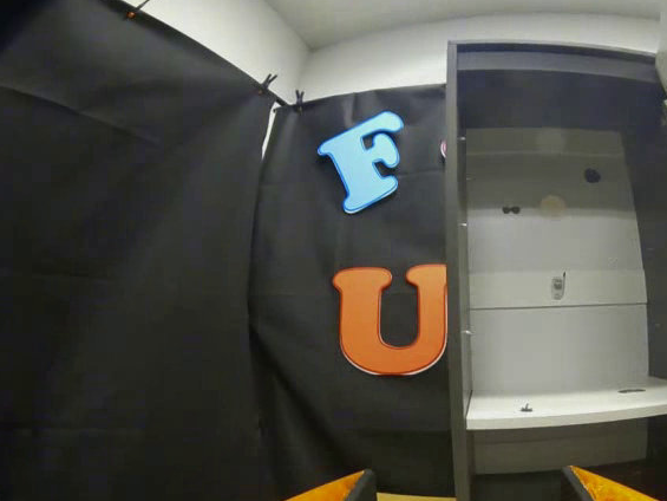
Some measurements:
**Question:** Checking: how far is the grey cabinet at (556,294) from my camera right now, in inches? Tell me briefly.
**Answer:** 24.3 in, roughly.

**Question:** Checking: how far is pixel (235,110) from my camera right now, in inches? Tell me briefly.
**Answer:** 44.9 in, roughly.

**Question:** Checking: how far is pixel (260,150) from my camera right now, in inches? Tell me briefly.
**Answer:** 47.3 in, roughly.

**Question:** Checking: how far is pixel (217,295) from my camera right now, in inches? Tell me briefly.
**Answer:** 39.2 in, roughly.

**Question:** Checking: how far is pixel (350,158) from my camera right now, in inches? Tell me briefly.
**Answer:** 46.2 in, roughly.

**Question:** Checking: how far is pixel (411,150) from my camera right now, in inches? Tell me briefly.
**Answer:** 44.0 in, roughly.

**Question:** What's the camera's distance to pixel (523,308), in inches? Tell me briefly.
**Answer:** About 25.1 in.

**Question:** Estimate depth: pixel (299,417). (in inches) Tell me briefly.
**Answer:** Estimated at 38.5 in.

